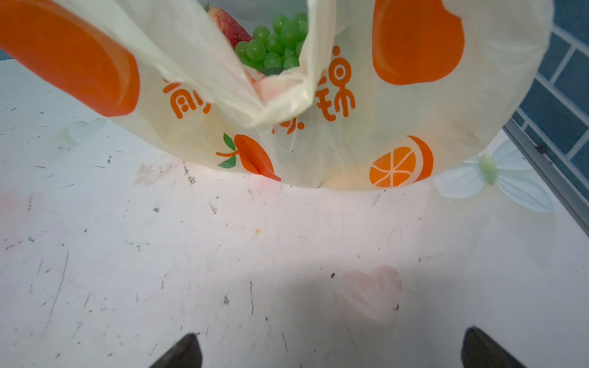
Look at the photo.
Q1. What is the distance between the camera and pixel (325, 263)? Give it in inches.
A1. 6.8

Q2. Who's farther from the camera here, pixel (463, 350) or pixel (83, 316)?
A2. pixel (83, 316)

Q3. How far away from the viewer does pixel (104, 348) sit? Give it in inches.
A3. 6.3

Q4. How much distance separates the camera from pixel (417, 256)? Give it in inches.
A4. 6.6

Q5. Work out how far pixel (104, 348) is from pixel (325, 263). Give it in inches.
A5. 5.2

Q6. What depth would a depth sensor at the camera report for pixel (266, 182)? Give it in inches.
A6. 8.6

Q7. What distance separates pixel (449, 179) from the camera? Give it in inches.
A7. 7.9

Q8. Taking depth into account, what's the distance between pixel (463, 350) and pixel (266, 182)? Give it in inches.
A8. 6.5

